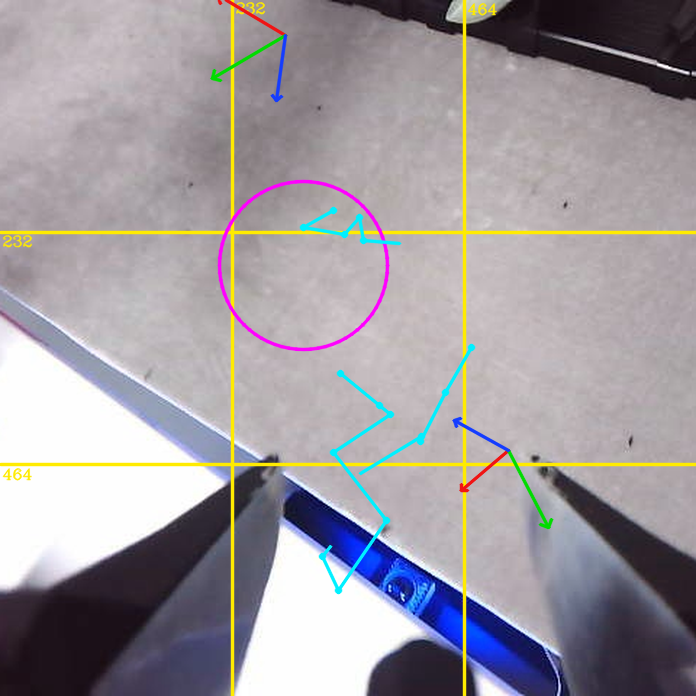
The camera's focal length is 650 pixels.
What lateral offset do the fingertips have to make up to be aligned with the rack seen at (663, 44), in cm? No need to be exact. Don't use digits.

right seventeen centimetres

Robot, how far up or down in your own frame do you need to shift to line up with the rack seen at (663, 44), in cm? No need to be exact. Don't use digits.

up ten centimetres

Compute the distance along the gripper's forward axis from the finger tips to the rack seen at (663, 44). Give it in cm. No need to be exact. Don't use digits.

thirty-eight centimetres

